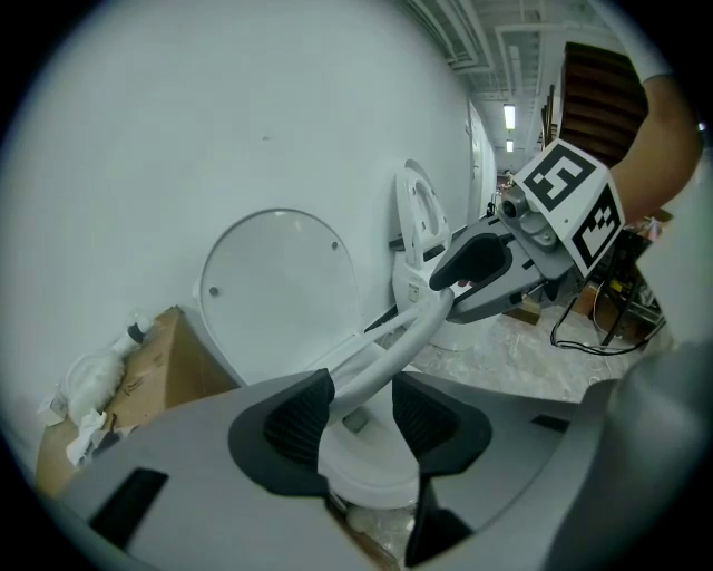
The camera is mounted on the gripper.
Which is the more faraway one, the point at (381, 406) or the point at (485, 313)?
point at (381, 406)
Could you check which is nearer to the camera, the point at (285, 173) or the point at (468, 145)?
point at (285, 173)
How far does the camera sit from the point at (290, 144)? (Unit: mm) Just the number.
428
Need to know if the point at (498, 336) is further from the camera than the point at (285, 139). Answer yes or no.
yes
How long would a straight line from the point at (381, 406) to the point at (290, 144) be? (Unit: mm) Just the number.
920
